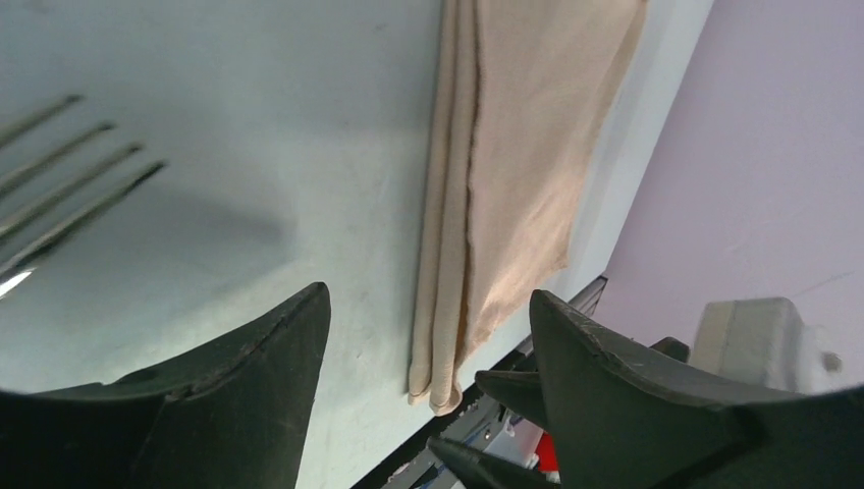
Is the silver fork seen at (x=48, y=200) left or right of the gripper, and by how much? left: 8.2 centimetres
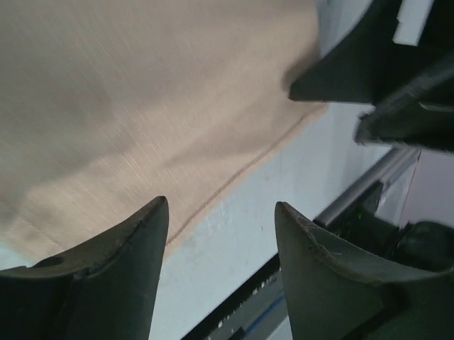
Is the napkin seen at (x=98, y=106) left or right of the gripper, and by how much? left: 6.0 centimetres
